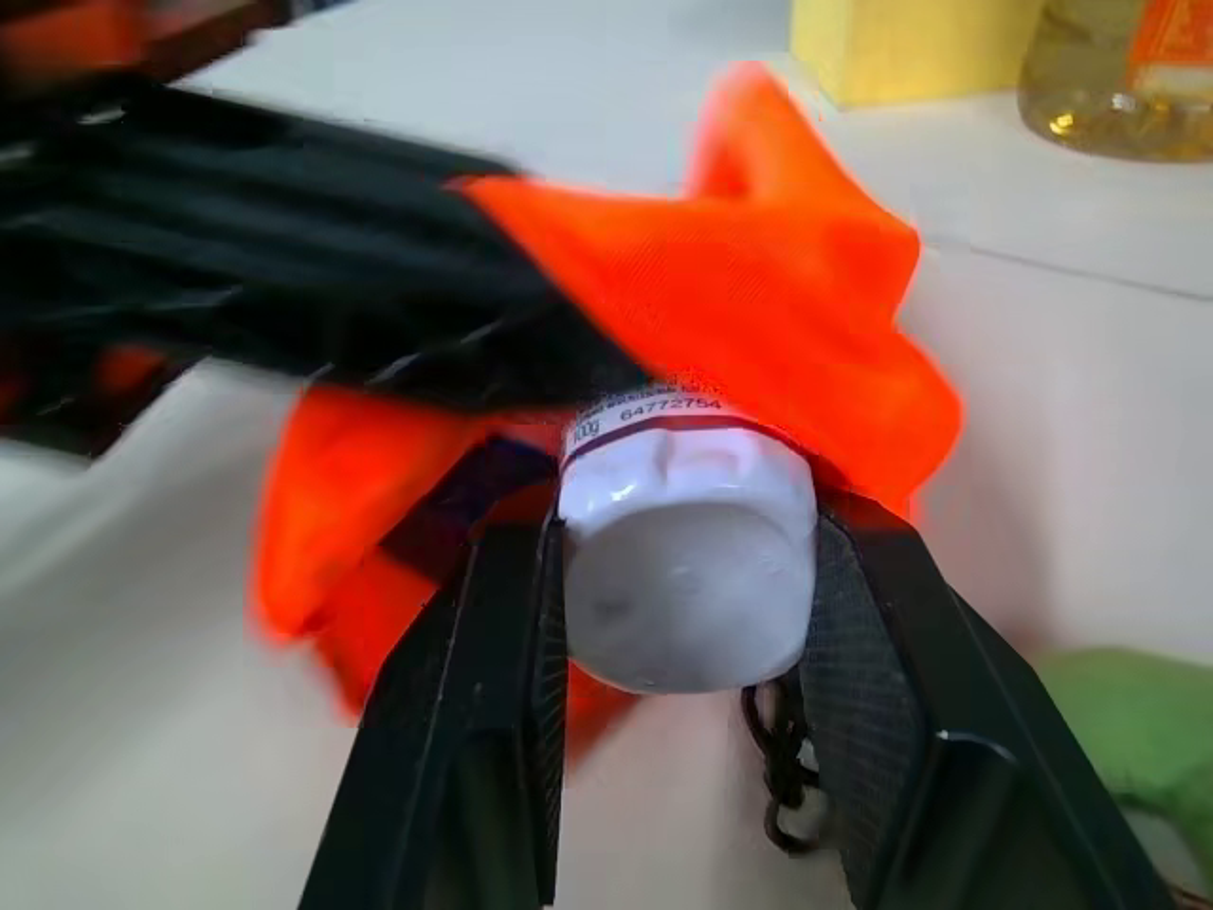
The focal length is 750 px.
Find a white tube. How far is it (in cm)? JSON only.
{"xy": [687, 560], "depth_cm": 8.0}
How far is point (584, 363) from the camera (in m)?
0.086
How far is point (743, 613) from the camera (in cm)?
8.4
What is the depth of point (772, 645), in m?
0.086
